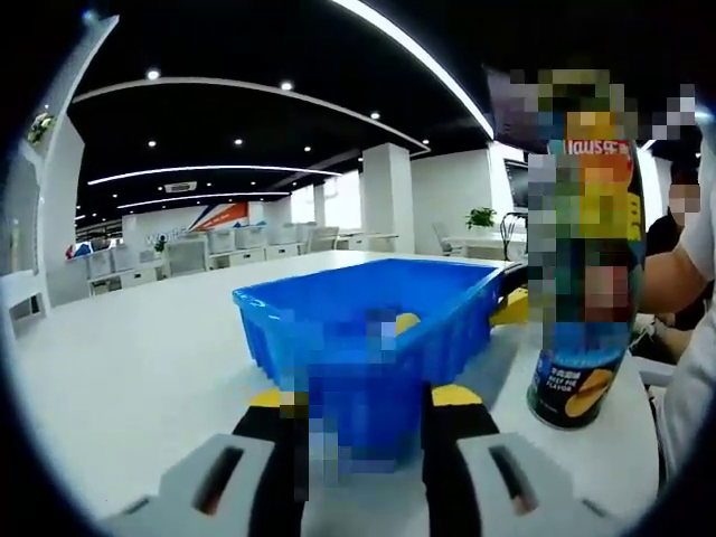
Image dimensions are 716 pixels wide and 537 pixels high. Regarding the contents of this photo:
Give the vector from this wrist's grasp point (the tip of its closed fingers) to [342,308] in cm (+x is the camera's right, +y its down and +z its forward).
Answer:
(-2.2, -1.3, 12.3)

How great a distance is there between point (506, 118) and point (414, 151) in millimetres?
4600

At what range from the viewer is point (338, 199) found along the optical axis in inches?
226.45

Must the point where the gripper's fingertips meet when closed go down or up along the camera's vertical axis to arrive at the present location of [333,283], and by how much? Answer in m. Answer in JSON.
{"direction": "up", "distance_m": 0.039}

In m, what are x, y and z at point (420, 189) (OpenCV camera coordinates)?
(1.224, -1.875, 5.007)

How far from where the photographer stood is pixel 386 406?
8.9 centimetres

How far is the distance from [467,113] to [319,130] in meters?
2.62

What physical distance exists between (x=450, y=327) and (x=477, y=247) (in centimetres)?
237.0

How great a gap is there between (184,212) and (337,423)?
7506 millimetres

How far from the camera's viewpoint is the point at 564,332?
9.3 cm

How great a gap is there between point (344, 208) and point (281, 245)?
137.98 inches

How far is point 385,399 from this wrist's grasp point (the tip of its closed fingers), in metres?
0.04

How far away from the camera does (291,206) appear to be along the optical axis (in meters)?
6.22

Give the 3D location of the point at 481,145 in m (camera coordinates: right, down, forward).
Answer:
(2.508, -2.745, 4.128)

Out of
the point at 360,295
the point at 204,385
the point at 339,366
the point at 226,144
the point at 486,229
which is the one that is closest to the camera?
the point at 339,366

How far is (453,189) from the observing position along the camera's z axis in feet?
14.77

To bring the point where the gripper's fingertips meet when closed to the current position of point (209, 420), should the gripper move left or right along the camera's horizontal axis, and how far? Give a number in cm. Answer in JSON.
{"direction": "left", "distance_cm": 10.9}

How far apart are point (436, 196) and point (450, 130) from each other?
151.5 centimetres

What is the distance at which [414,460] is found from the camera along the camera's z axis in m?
0.09

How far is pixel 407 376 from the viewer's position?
0.09 metres

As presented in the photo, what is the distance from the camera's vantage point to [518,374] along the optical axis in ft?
0.51

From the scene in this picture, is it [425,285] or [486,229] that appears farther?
[486,229]

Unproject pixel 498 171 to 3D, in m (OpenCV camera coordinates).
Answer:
(2.649, -2.016, 3.862)

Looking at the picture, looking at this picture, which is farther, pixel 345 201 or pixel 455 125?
pixel 345 201

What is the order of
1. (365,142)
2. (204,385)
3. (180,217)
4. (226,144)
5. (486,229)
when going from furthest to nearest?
(180,217), (365,142), (226,144), (486,229), (204,385)

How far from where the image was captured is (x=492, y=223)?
102.07 inches
